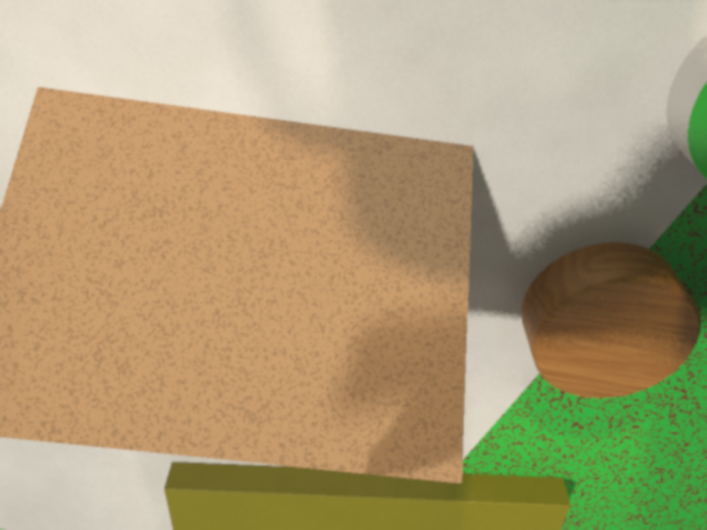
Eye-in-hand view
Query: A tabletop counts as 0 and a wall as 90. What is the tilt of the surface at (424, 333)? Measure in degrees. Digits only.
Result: 55
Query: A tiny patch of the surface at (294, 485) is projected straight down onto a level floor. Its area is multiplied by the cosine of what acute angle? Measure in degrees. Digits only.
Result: 90
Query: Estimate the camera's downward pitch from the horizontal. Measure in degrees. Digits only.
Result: 54
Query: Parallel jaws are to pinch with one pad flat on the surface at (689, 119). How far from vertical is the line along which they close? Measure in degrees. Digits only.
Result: 89
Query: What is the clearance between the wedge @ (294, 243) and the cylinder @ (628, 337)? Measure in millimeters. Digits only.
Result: 31
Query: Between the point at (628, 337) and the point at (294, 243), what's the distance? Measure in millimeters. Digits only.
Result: 113
